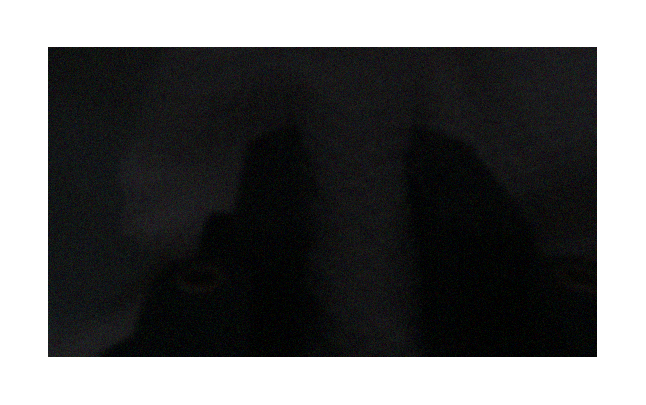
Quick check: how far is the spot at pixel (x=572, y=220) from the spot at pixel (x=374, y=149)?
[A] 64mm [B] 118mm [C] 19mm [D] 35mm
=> D
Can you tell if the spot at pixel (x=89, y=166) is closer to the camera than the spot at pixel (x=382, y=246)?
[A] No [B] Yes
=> A
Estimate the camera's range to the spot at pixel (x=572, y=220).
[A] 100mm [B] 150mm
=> A
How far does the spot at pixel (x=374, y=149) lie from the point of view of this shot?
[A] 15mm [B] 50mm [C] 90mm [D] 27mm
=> C
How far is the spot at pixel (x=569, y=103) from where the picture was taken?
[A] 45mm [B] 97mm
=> B
